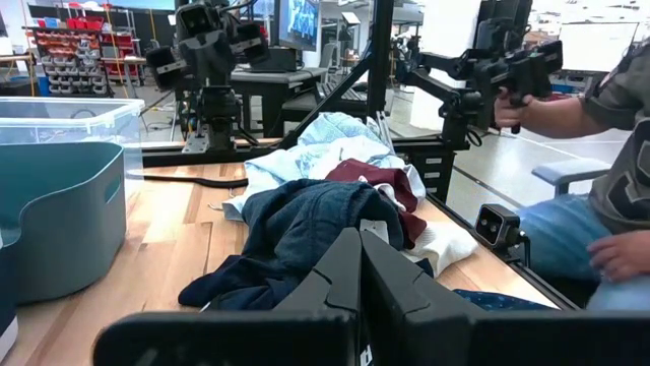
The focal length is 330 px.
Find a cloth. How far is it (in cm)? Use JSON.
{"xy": [297, 215], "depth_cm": 35.9}
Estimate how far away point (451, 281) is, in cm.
39.2
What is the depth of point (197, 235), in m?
0.500
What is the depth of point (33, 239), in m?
0.312
